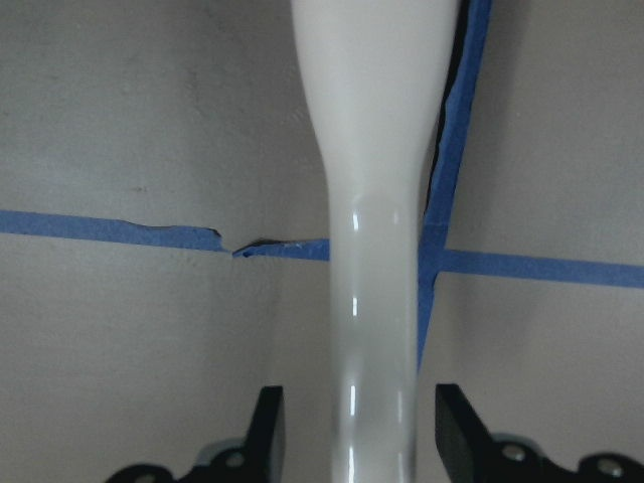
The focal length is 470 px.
### Depth to the spot at pixel (174,326), please.
Around 205 mm.

### From where the camera is, is the spot at pixel (445,329) the more distant one compared to the spot at pixel (160,114)? Reply YES or NO.
YES.

### The spot at pixel (110,351) is it farther from camera than the spot at pixel (279,152)? Reply YES or NO.
YES.

### The spot at pixel (110,351) to the spot at pixel (286,432), how far?
Around 91 mm.

### At what distance from the camera does the spot at pixel (286,432) appear?
Around 228 mm.

### The spot at pixel (625,440) — depth?
Around 221 mm.

### How distant is the spot at pixel (625,440) from the spot at pixel (160,114)?
Around 252 mm.

